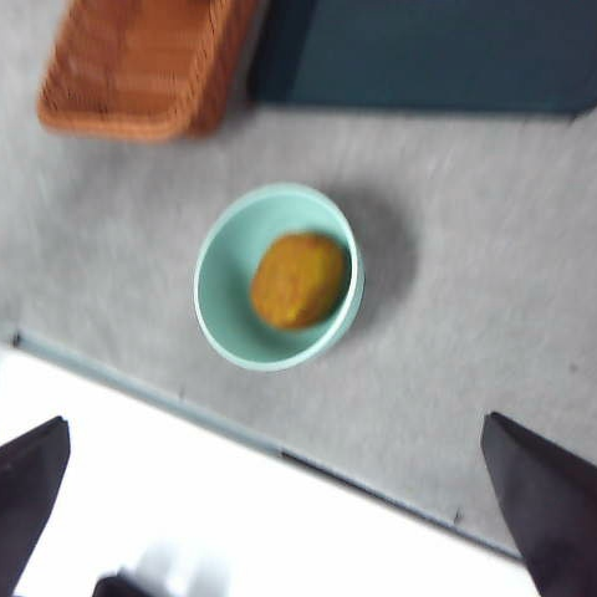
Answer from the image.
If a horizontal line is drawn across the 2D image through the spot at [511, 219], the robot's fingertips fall below it.
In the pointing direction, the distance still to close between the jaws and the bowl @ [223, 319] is 10 inches.
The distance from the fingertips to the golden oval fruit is 9 inches.
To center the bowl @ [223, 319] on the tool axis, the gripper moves 1 inch to the left and 3 inches down.
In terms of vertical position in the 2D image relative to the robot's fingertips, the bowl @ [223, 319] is further up.
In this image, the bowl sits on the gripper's left.
